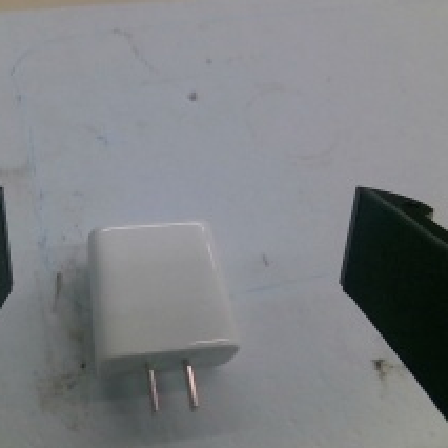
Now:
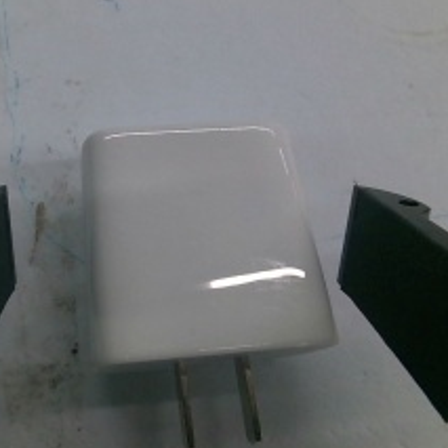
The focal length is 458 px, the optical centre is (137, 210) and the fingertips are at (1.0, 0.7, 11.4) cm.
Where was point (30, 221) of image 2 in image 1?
[52, 285]
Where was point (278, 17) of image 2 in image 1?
[214, 148]
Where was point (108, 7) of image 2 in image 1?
[100, 143]
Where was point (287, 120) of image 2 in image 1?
[218, 218]
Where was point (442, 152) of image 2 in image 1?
[321, 236]
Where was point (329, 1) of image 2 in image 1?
[247, 136]
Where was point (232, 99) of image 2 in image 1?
[183, 203]
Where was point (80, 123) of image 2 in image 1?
[84, 221]
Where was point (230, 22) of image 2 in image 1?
[182, 151]
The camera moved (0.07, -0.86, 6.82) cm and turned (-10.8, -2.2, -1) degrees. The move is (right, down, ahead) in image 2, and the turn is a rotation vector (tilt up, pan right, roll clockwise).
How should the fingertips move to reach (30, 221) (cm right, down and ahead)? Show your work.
Match in image 1: (52, 285)
Lens distortion: small
Without the rotation = (52, 285) rotated by (10.8, 2.2, 1) degrees = (71, 196)
Parallax in x = 71 − 30 = 41 px
Pixels from centre = 71 − 137 = -66 px
Depth = (focal length × move right − pixels from centre × move ahead) / parallax = (458 × 0.07 − (-66) × 6.82) / 41 = (32.06 − (-450.12)) / 41 = 482.18 / 41 = 11.8 cm
Right of the camera = (x − centre x) × depth / focal length = (30 − 137) × 11.8 / 458 = -2.8 cm
Down from the camera = (y − centre y) × depth / focal length = (221 − 210) × 11.8 / 458 = 0.3 cm
Offset = (right, down, depth) − fingertips = (-2.8, 0.3, 11.8) − (1.0, 0.7, 11.4) = (-3.8, -0.4, 0.4) cm
Would the fingertips close on that exact spot? maybe
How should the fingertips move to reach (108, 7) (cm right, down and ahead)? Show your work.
Match in image 1: (100, 143)
Lens distortion: small
Without the rotation = (100, 143) rotated by (10.8, 2.2, 1) degrees = (118, 51)
Parallax in y = 51 − 7 = 44 px
Pixels from centre = 51 − 210 = -159 px
Depth = (focal length × move down − pixels from centre × move ahead) / parallax = (458 × (-0.86) − (-159) × 6.82) / 44 = (-393.88 − (-1084.38)) / 44 = 690.5 / 44 = 15.7 cm
Right of the camera = (x − centre x) × depth / focal length = (108 − 137) × 15.7 / 458 = -1.0 cm
Down from the camera = (y − centre y) × depth / focal length = (7 − 210) × 15.7 / 458 = -7.0 cm
Offset = (right, down, depth) − fingertips = (-1.0, -7.0, 15.7) − (1.0, 0.7, 11.4) = (-2.0, -7.7, 4.3) cm
Would the fingertips close on that exact spot? no
